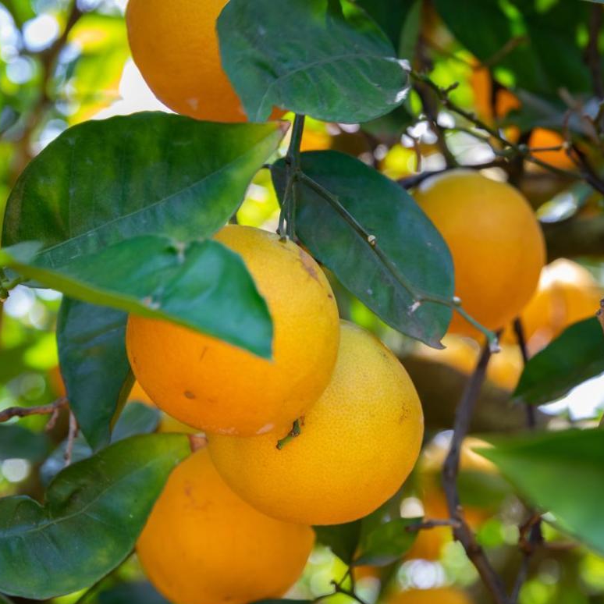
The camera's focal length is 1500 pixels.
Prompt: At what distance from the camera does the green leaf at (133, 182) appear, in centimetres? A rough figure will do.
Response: 53 cm.

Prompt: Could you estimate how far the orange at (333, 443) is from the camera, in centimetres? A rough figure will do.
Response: 53 cm.

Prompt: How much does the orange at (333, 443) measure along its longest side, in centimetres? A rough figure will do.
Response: 7 cm.

